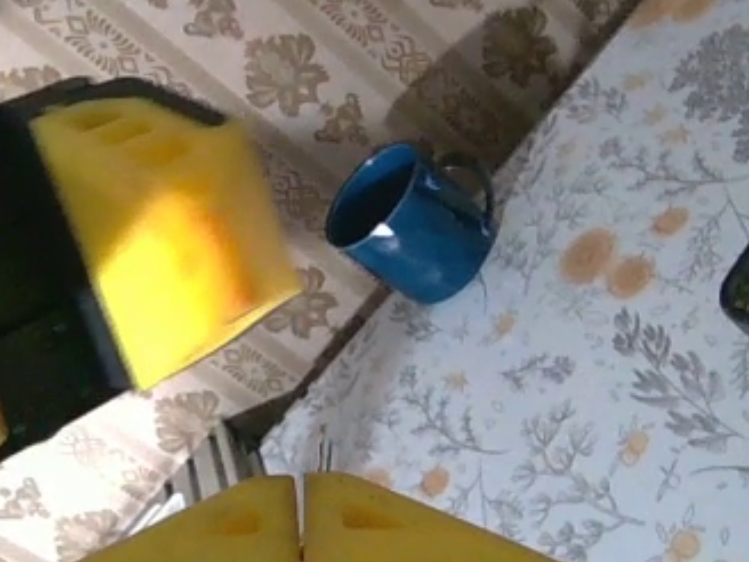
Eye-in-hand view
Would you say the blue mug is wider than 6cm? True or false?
True.
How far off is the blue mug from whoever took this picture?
Approx. 58.2cm.
